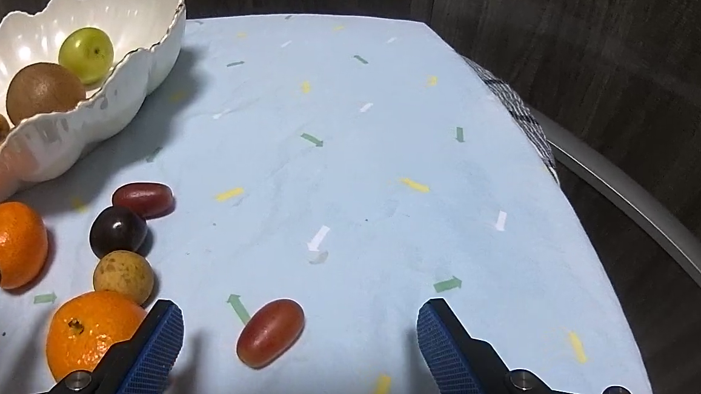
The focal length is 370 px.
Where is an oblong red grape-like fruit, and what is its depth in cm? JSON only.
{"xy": [271, 331], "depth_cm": 13.1}
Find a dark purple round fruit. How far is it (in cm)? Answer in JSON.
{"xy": [117, 230], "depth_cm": 15.5}
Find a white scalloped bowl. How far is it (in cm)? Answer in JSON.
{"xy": [143, 19], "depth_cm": 28.3}
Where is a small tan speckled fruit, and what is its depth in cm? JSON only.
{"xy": [120, 271], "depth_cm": 13.8}
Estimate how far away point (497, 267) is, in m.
0.155
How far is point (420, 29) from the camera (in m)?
0.330
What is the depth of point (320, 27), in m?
0.335
